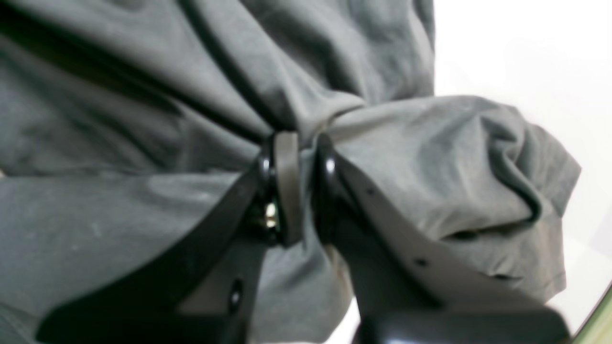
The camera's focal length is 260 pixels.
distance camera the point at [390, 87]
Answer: It's roughly 15.2 cm from the lens.
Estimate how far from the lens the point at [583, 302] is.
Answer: It's about 27.0 cm away.
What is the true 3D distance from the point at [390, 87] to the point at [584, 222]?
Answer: Roughly 26.6 cm in a straight line.
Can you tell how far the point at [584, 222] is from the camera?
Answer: 25.3 cm.
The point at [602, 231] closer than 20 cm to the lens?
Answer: no
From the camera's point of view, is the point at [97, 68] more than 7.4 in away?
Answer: no
